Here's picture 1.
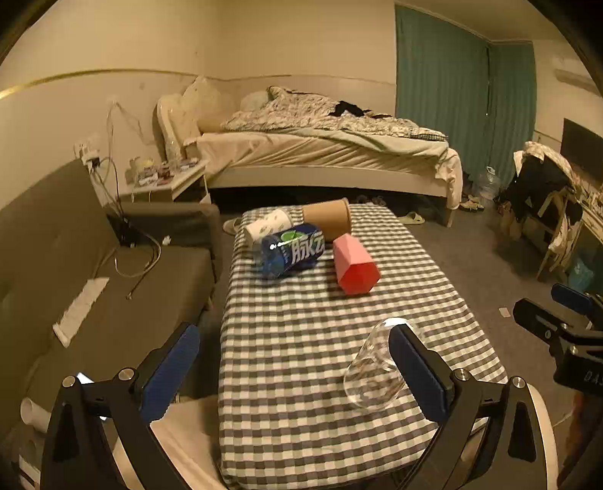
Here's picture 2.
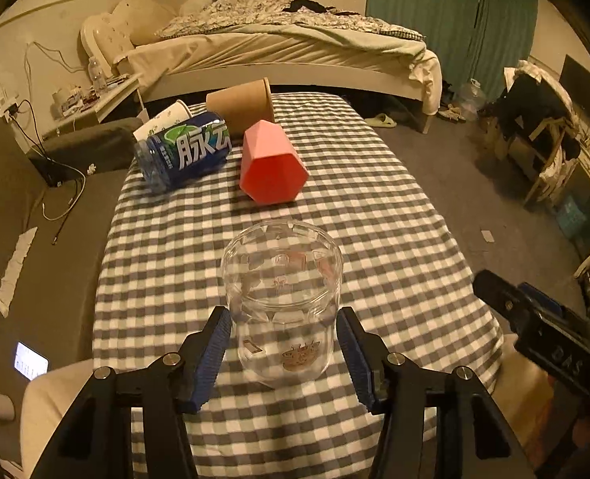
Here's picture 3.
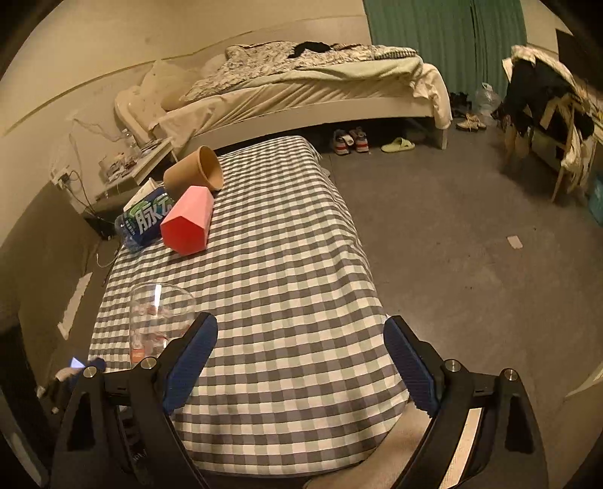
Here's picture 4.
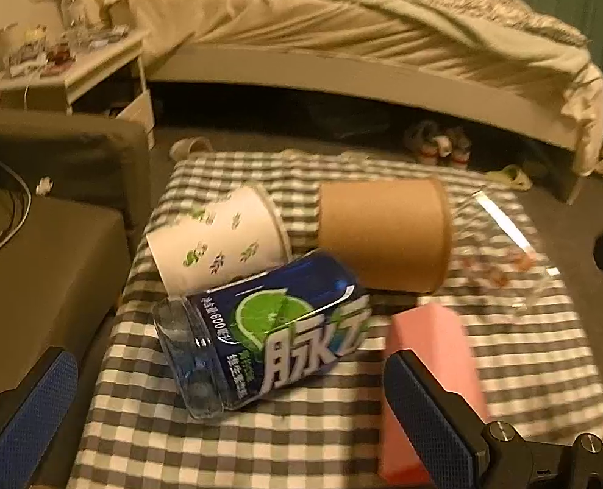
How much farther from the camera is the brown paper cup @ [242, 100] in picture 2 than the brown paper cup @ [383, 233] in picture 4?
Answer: 4.8 cm
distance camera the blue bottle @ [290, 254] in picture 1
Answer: approx. 36.4 cm
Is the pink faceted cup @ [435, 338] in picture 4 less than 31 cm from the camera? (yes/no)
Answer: yes
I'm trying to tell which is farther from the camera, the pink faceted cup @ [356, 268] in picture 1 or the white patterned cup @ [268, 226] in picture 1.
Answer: the white patterned cup
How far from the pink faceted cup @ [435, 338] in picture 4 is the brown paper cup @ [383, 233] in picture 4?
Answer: approx. 7.2 cm
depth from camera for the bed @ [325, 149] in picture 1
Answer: approx. 137.7 cm
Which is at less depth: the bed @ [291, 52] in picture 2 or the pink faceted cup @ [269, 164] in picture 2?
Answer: the pink faceted cup
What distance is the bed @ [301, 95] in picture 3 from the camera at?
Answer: approx. 110.6 cm
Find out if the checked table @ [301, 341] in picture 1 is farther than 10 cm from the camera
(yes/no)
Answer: yes
